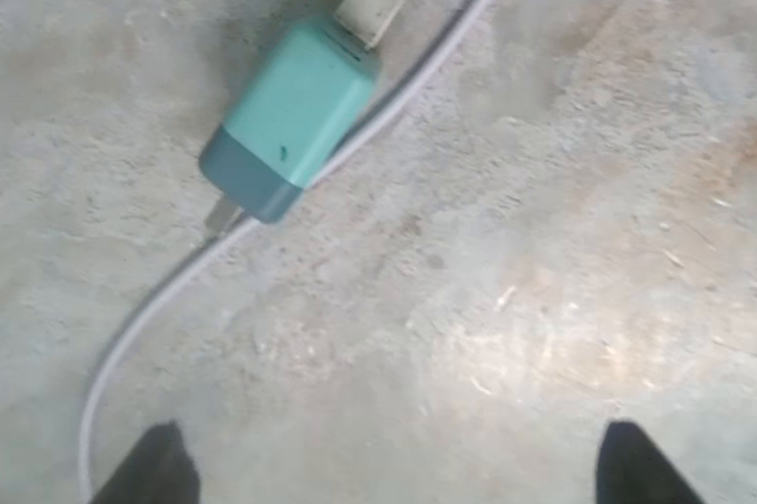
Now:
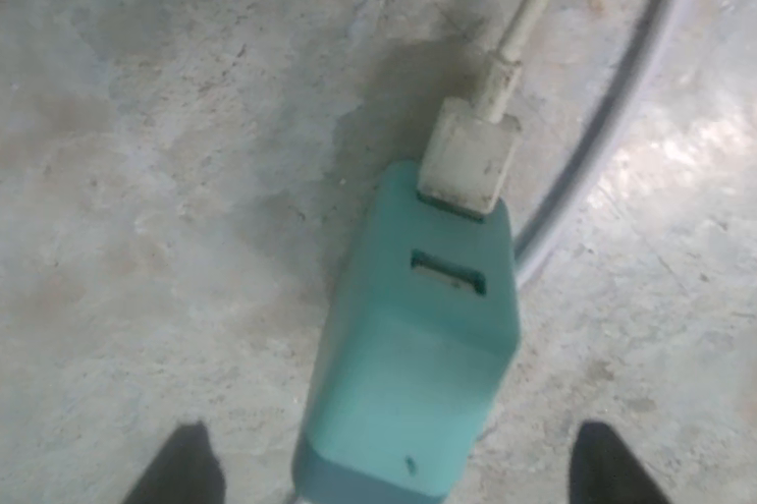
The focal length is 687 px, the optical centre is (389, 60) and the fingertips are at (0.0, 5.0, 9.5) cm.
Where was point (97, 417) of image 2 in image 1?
[23, 178]
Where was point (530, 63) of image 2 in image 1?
out of view
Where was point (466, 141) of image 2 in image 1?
out of view
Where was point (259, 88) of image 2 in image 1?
out of view
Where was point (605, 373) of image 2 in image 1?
[415, 227]
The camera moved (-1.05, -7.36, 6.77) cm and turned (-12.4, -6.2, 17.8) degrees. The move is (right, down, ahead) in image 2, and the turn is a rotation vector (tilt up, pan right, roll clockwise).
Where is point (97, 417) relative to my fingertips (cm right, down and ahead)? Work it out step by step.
In image 1: (23, 178)
Lens distortion: small
Corrected for the turn = (23, 178) rotated by (12.4, 6.2, -17.8) degrees = (148, 116)
Shift in y = 116 - 417 = -301 px
Pixels from centre = 116 - 60 = 56 px
Depth = (focal length · move down - pixels from centre · move ahead) / shift = (687 · (-7.36) - 56 · 6.77) / (-301) = (-5056.32 - 379.12) / (-301) = -5435.44 / (-301) = 18.1 cm
Right of the camera ≈ -7.7 cm
Down from the camera ≈ 8.8 cm
Offset = (right, down, depth) - fingertips = (-7.7, 8.8, 18.1) - (0.0, 5.0, 9.5) = (-7.7, 3.8, 8.6) cm
Is that point where the fingertips would close? no
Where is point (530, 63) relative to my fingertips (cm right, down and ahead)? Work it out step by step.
In image 1: out of view, so can't triangulate
Estimated depth ≈ 13.0 cm
Right of the camera = (x - centre x) · depth / focal length = (530 - 389) · 13.0 / 687 = 2.7 cm
Down from the camera = (y - centre y) · depth / focal length = (63 - 60) · 13.0 / 687 = 0.1 cm
Offset = (right, down, depth) - fingertips = (2.7, 0.1, 13.0) - (0.0, 5.0, 9.5) = (2.7, -4.9, 3.5) cm
Is that point where the fingertips would close? no
